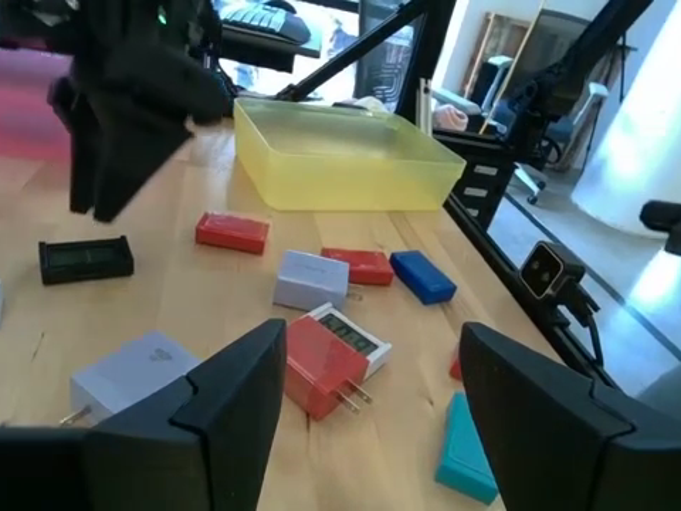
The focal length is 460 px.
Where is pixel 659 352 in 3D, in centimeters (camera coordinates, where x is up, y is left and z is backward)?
(-44.3, -145.0, -210.6)

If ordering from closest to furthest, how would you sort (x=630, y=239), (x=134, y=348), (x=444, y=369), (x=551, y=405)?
(x=551, y=405) < (x=134, y=348) < (x=444, y=369) < (x=630, y=239)

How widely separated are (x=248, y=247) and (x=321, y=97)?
48.4 centimetres

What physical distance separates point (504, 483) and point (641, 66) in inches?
152.53

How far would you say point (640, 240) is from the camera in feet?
10.571

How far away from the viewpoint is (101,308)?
318 millimetres

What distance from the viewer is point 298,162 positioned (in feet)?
1.536

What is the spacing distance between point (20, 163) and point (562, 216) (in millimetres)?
3414

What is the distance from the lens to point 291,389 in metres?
0.286

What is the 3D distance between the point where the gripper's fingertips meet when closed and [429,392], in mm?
235

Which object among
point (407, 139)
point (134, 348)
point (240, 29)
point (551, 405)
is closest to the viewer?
point (551, 405)

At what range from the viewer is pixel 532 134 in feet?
2.842

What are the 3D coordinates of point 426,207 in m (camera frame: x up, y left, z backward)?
(0.060, -0.108, -0.587)

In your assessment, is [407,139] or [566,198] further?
[566,198]

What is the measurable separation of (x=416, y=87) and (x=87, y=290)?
2.080 feet

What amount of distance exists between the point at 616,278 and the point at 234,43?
249.7cm

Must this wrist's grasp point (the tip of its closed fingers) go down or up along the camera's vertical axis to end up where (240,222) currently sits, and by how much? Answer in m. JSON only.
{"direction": "up", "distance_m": 0.051}

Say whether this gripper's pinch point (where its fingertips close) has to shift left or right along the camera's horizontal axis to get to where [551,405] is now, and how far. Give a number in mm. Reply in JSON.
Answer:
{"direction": "right", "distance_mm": 24}

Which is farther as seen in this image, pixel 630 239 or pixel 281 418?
pixel 630 239

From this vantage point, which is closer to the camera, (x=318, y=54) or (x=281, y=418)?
(x=281, y=418)

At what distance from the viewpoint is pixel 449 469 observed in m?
0.259

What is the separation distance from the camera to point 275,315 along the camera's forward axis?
0.355 metres

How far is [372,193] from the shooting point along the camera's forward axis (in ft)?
1.756

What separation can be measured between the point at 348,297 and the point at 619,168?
344.0 centimetres

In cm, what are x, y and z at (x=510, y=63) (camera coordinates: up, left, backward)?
(143.8, -126.5, -346.1)

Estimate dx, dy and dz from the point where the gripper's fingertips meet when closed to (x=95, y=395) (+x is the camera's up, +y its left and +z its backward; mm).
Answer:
(-51, 133, -120)

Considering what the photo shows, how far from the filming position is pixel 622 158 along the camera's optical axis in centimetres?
316.7
